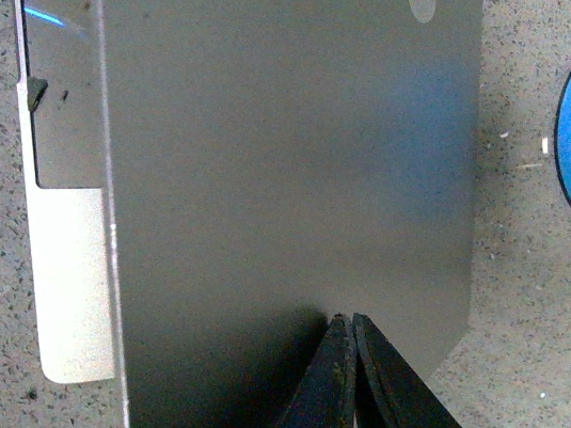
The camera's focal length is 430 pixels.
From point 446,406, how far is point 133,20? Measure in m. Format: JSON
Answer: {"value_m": 0.260}
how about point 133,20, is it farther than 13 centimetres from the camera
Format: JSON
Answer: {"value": false}
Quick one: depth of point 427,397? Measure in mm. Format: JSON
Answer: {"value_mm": 69}
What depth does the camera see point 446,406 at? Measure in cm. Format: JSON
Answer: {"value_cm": 24.5}
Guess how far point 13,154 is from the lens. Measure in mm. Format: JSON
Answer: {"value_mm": 172}
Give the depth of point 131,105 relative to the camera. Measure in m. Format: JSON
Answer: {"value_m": 0.063}
